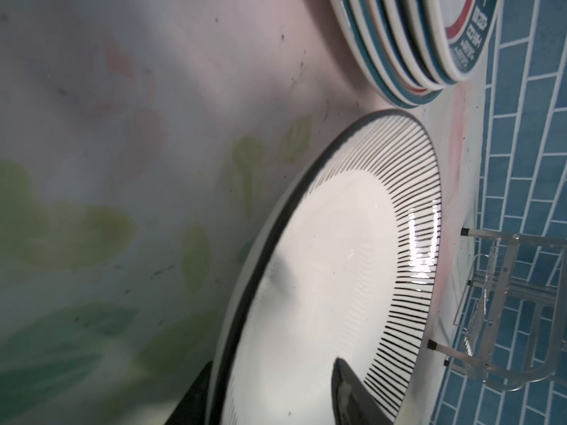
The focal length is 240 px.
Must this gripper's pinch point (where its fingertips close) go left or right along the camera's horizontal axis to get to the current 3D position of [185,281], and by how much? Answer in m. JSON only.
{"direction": "left", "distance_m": 0.033}

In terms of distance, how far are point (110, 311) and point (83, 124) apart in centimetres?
5.0

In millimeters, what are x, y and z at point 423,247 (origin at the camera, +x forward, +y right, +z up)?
(188, 109, -27)

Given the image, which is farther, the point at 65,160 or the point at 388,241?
the point at 388,241

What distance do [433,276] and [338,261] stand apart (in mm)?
103

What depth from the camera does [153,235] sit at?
2.99 inches

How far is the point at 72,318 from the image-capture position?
0.063m

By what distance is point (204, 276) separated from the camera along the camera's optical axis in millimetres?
91

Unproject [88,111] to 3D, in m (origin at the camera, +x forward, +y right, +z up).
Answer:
(0.062, -0.051, 0.025)

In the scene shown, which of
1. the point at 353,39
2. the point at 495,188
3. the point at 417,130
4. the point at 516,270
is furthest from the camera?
the point at 516,270

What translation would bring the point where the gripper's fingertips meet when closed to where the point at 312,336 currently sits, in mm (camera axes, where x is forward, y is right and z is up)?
(46, 20, -13)

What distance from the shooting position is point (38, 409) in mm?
59

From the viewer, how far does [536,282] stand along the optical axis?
74.6 centimetres

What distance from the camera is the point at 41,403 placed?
0.060m

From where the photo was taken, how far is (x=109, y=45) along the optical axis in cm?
6.4

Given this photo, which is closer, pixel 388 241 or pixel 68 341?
pixel 68 341

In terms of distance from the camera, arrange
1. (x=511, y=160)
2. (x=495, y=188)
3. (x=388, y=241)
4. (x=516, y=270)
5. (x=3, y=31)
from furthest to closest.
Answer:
(x=516, y=270) > (x=495, y=188) > (x=511, y=160) > (x=388, y=241) > (x=3, y=31)

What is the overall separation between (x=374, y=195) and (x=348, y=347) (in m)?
0.103

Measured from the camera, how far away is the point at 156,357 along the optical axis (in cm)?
8.0

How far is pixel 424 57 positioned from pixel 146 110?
11.1 centimetres

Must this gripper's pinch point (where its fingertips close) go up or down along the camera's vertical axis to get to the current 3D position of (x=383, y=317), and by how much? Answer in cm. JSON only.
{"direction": "down", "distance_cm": 2.4}

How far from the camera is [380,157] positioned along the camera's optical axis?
13.2cm

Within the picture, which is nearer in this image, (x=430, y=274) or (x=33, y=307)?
(x=33, y=307)

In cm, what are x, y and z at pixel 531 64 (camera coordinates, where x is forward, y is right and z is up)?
(42.7, 41.1, 23.0)

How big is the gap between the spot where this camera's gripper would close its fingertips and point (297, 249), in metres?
0.047

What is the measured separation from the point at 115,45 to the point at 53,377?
0.086 m
